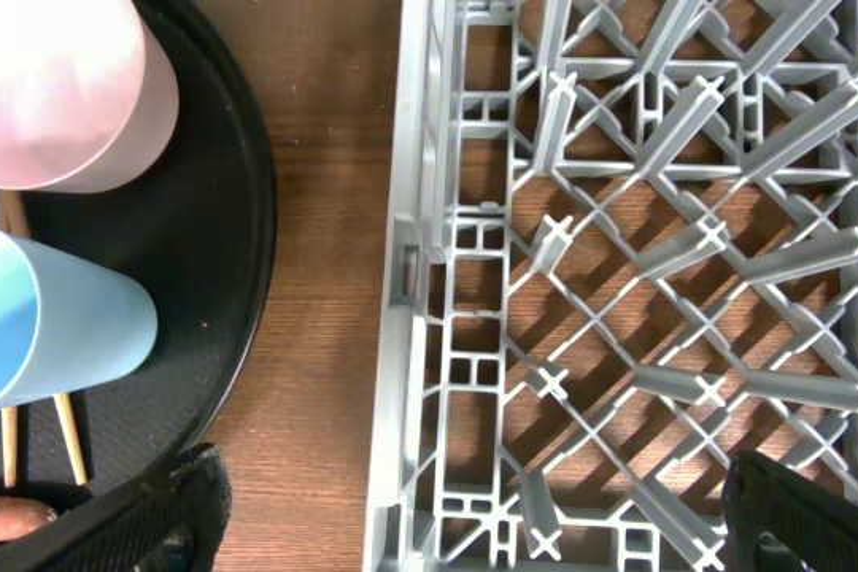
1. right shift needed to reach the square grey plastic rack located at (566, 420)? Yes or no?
yes
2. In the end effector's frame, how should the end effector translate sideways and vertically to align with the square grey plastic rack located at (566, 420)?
right: 4.9 cm, down: 10.2 cm
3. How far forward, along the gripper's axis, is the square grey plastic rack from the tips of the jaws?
roughly 14.1 cm
